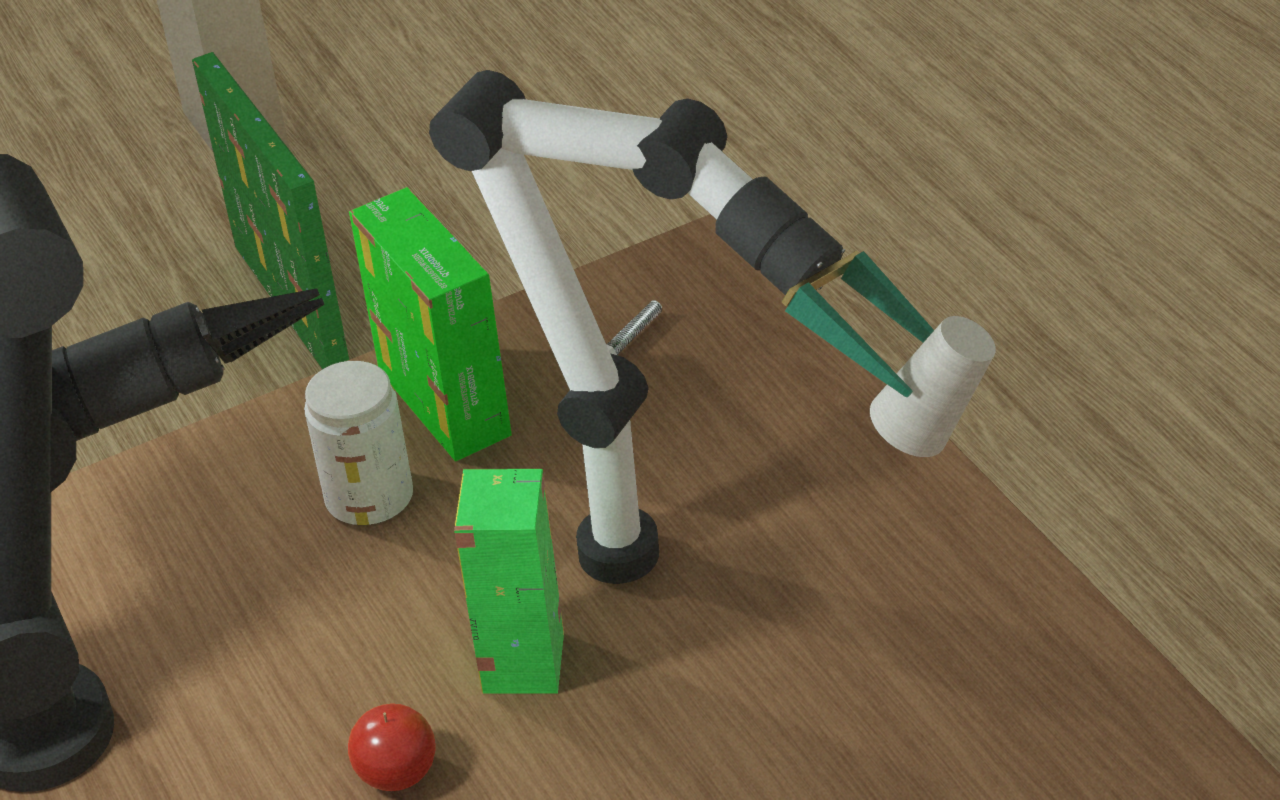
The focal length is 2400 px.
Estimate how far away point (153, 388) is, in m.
1.939
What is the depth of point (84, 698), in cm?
212.2
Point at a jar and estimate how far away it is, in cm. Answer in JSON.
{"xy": [358, 442], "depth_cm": 222.6}
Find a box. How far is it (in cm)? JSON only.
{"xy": [510, 580], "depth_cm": 203.7}
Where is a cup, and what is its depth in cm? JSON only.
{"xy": [934, 388], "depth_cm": 186.9}
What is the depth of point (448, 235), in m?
2.288
